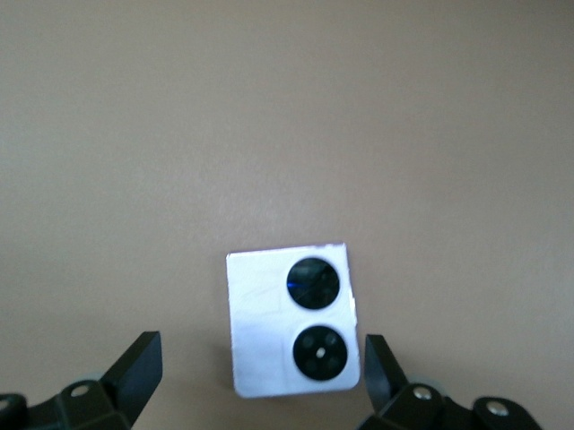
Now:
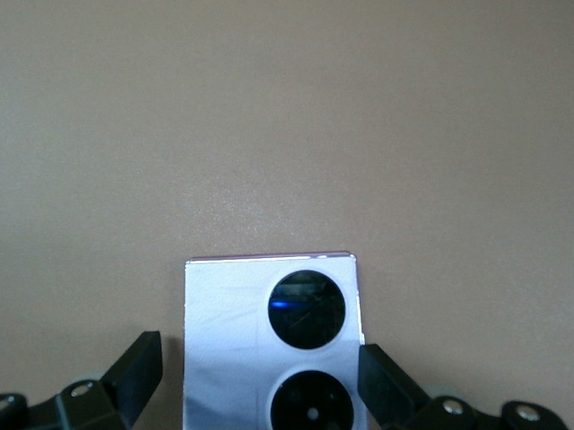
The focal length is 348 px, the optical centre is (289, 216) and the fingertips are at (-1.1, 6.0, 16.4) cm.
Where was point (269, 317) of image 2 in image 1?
[287, 289]
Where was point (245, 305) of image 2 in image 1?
[270, 283]
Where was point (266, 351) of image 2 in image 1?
[287, 313]
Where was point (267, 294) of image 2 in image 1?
[285, 274]
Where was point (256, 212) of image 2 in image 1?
[272, 216]
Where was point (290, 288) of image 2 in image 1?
[301, 269]
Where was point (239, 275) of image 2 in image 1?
[264, 263]
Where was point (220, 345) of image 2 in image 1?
[255, 310]
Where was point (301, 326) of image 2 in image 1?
[310, 295]
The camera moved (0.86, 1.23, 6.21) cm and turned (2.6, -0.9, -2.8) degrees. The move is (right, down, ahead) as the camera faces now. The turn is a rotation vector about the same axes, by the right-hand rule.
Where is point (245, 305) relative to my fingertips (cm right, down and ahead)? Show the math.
Match in image 1: (270, 283)
Lens distortion: small
With the camera's turn undone = (270, 283) rotated by (-2.6, 0.9, 2.8) degrees = (272, 299)
Parallax in x = 272 − 245 = 27 px
Pixels from centre = 272 − 289 = -17 px
Depth = (focal length × move right − pixels from centre × move ahead) / parallax = (348 × 0.86 − (-17) × 6.21) / 27 = (299.28 − (-105.57)) / 27 = 404.85 / 27 = 15.0 cm
Right of the camera = (x − centre x) × depth / focal length = (245 − 289) × 15.0 / 348 = -1.9 cm
Down from the camera = (y − centre y) × depth / focal length = (305 − 216) × 15.0 / 348 = 3.8 cm
From the fingertips = (right, down, depth) − fingertips = (-1.9, 3.8, 15.0) − (-1.1, 6.0, 16.4) = (-0.8, -2.2, -1.4) cm
Between the fingers? no
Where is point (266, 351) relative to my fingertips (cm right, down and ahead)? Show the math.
Match in image 1: (287, 313)
Lens distortion: small
With the camera's turn undone = (287, 313) rotated by (-2.6, 0.9, 2.8) degrees = (287, 330)
Parallax in x = 287 − 266 = 21 px
Pixels from centre = 287 − 289 = -2 px
Depth = (focal length × move right − pixels from centre × move ahead) / parallax = (348 × 0.86 − (-2) × 6.21) / 21 = (299.28 − (-12.42)) / 21 = 311.7 / 21 = 14.8 cm
Right of the camera = (x − centre x) × depth / focal length = (266 − 289) × 14.8 / 348 = -1.0 cm
Down from the camera = (y − centre y) × depth / focal length = (351 − 216) × 14.8 / 348 = 5.7 cm
From the fingertips = (right, down, depth) − fingertips = (-1.0, 5.7, 14.8) − (-1.1, 6.0, 16.4) = (0.1, -0.3, -1.6) cm
Between the fingers? yes
